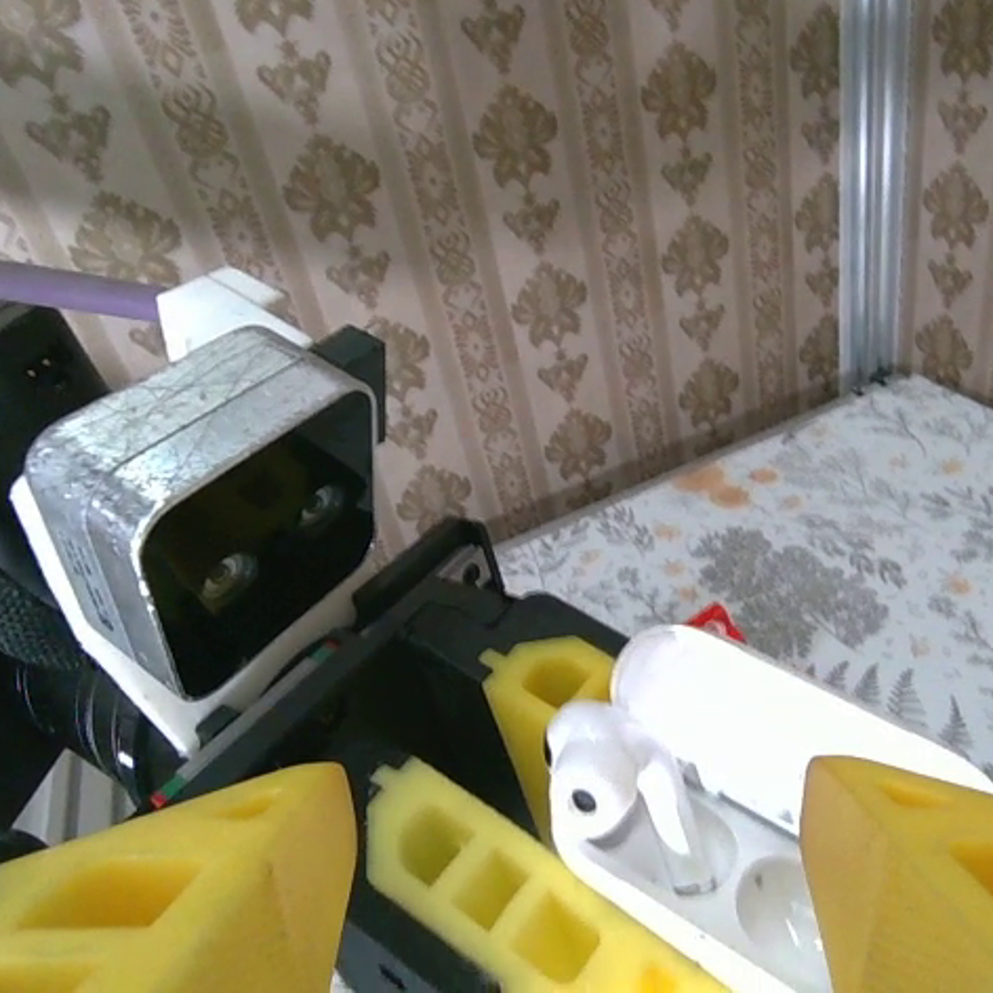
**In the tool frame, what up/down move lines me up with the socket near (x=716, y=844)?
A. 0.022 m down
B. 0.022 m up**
A

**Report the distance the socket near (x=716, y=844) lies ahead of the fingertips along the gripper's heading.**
0.013 m

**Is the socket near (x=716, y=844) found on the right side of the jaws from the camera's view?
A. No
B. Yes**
B

